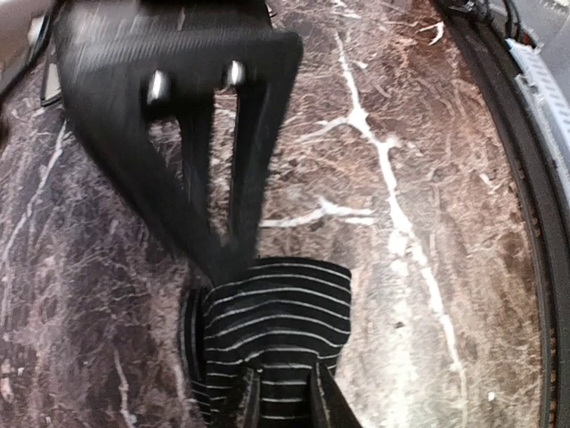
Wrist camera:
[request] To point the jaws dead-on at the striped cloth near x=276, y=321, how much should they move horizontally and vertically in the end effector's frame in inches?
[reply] Left 0.1 in; up 0.6 in
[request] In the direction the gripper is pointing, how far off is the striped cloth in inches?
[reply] 0.5 in
